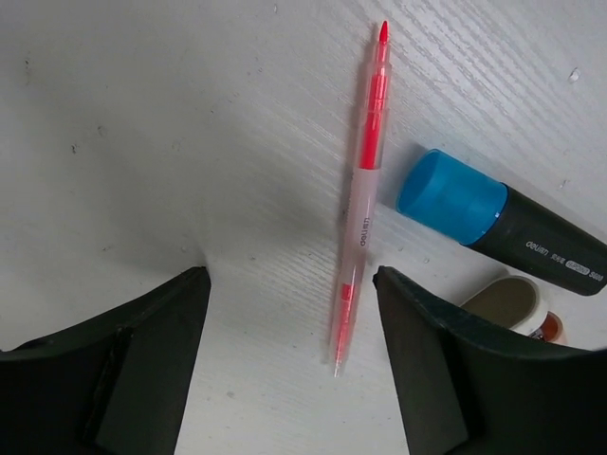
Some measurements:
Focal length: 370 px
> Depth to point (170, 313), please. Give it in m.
0.106
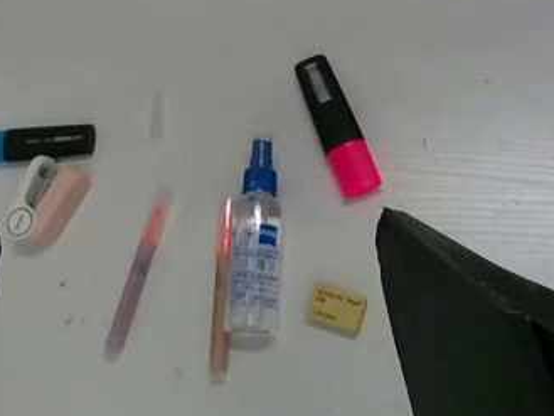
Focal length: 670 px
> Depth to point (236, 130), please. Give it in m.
0.477
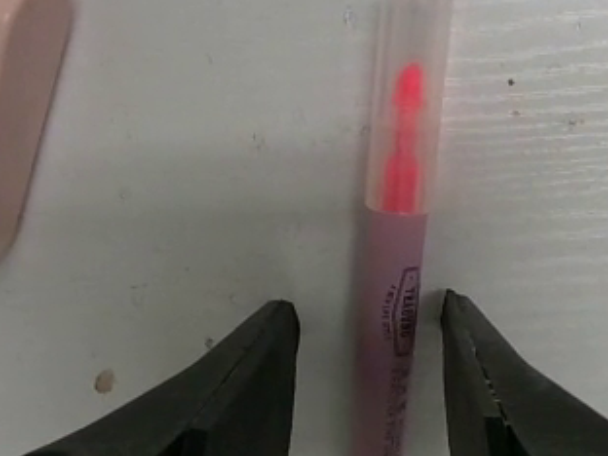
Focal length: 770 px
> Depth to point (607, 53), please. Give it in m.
0.132
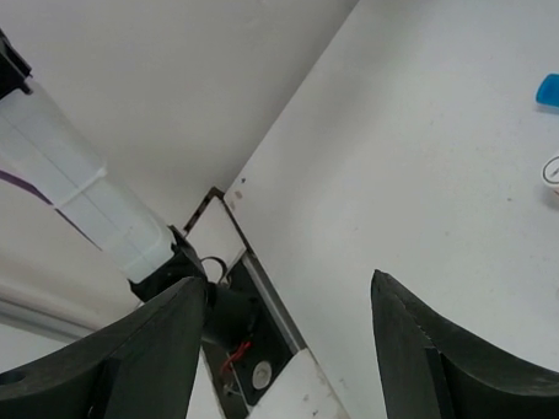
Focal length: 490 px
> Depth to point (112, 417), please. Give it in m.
0.079
